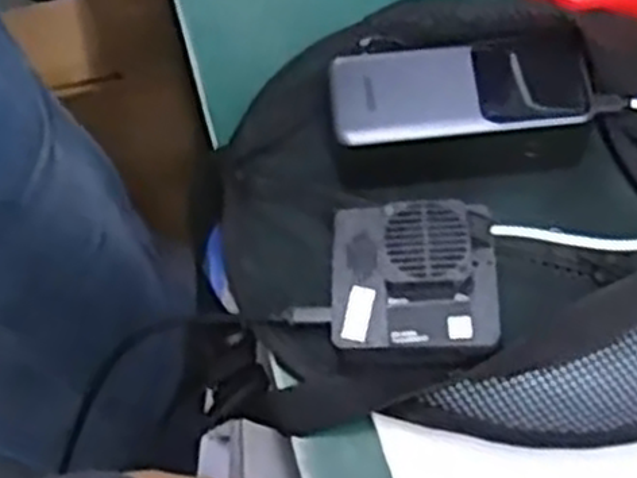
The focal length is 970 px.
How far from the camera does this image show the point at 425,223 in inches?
17.79

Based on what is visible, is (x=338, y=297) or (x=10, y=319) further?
(x=10, y=319)

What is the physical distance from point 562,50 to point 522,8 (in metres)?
0.029

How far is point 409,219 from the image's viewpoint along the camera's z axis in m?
0.455

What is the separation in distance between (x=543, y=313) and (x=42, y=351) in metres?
0.402

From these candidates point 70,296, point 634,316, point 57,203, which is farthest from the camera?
point 70,296

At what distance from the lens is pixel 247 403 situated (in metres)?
0.484

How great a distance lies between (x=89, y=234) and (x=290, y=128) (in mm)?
212

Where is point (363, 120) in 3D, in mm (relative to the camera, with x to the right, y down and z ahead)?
(22, -58, 474)

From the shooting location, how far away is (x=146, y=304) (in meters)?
0.760

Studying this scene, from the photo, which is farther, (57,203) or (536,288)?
(57,203)

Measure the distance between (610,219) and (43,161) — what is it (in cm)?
34.0

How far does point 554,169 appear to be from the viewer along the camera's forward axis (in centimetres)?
50.4

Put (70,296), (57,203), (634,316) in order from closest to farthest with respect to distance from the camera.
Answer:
(634,316) < (57,203) < (70,296)

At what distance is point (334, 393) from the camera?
0.464 meters

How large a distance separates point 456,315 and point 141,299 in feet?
1.211

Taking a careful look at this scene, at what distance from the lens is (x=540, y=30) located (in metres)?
0.482

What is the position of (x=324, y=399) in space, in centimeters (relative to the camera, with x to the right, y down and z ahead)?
(0.3, 7.6, 46.4)

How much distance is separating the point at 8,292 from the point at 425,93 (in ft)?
1.046

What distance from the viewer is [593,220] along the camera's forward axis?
1.598 ft

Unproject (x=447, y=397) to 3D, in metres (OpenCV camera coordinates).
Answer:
(0.061, 0.074, 0.456)

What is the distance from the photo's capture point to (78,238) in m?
0.662

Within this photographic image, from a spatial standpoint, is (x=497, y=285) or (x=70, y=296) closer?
(x=497, y=285)
